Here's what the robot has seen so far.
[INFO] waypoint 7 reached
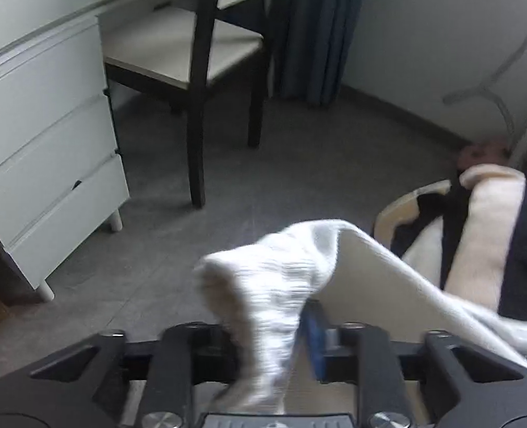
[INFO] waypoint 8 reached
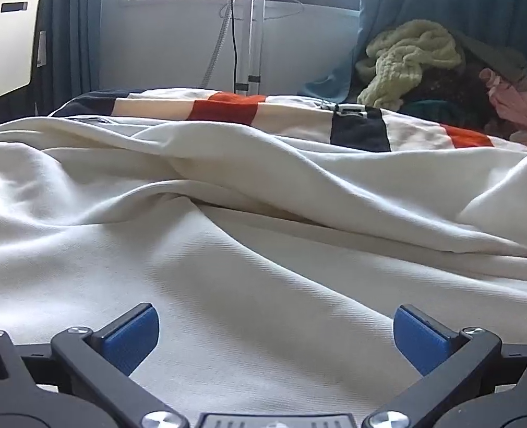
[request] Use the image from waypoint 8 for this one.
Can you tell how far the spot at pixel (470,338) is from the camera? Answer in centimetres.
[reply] In camera coordinates, the spot at pixel (470,338) has a depth of 9.0 cm.
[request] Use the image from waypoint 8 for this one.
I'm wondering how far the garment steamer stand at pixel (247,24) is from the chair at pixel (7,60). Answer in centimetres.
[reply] Between the chair at pixel (7,60) and the garment steamer stand at pixel (247,24), the distance is 97.2 cm.
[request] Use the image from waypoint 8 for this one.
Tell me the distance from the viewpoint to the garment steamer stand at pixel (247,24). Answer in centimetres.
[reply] The garment steamer stand at pixel (247,24) is at a depth of 150.7 cm.
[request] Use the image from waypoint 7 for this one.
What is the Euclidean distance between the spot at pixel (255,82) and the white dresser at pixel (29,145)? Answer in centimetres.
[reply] The distance from the spot at pixel (255,82) to the white dresser at pixel (29,145) is 74.9 cm.
